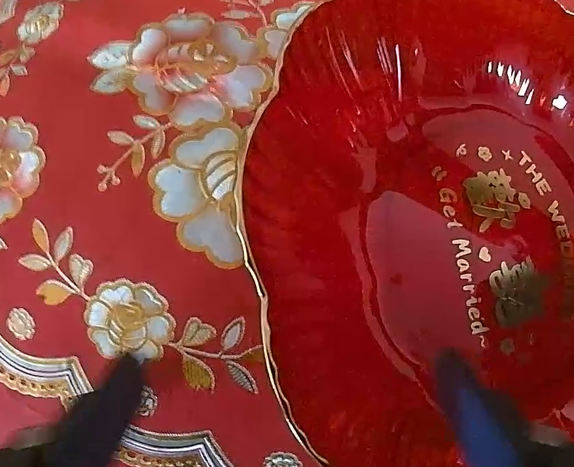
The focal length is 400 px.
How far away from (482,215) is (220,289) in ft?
0.33

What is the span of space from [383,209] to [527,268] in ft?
0.21

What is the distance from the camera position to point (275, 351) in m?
0.08

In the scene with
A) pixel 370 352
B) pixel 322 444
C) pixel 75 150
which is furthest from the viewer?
pixel 75 150

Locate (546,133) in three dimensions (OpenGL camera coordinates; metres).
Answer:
(0.121, 0.047, -0.156)

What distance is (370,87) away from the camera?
12.8 cm

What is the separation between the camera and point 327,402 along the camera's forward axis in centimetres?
8.6

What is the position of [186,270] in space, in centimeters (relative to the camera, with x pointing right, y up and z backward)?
(-3.3, -1.2, -12.9)

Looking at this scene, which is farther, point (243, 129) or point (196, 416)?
point (243, 129)

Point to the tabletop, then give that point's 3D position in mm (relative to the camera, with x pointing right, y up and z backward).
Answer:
[46, 219], at (-88, 6, -130)

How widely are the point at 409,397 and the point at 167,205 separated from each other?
0.10 m

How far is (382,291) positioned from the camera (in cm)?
13.2

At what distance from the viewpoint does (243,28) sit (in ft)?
0.52

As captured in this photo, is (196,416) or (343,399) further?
(196,416)

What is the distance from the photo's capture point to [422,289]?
0.13 metres

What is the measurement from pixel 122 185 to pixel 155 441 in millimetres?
89

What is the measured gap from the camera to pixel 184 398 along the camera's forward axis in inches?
4.66

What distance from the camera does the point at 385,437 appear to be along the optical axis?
0.296ft
